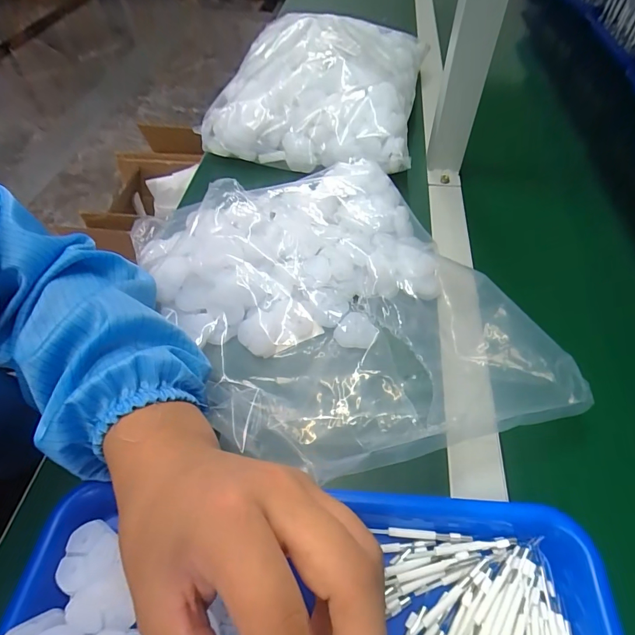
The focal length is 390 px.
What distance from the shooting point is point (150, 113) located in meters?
1.70

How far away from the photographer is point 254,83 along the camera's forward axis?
488 millimetres

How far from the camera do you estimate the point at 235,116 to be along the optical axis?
1.535ft

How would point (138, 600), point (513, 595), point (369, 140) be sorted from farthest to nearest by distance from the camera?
1. point (369, 140)
2. point (513, 595)
3. point (138, 600)

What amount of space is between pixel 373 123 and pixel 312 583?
442mm

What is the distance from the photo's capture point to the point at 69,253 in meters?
0.29

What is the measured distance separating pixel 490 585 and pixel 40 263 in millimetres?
358

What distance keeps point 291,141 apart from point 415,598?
1.503ft

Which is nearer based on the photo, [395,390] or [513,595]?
[513,595]

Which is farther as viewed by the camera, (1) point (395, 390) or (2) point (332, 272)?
(2) point (332, 272)

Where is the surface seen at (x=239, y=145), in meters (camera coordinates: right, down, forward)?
(-0.093, -0.208, 0.478)

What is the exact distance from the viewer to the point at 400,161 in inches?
17.25

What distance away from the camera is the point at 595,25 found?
768 millimetres

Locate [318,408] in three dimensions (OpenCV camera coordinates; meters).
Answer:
(0.001, 0.072, 0.304)

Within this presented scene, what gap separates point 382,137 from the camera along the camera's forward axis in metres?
0.45

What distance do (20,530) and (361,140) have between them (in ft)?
1.56

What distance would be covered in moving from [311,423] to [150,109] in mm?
1864

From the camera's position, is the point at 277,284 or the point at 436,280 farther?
the point at 436,280

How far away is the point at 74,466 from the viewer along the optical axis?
224 mm

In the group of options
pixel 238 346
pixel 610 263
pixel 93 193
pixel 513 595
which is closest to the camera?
pixel 513 595

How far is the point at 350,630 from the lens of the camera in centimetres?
12.6

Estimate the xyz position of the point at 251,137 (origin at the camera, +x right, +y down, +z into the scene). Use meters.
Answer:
(-0.077, -0.213, 0.470)

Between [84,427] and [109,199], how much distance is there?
138.1cm
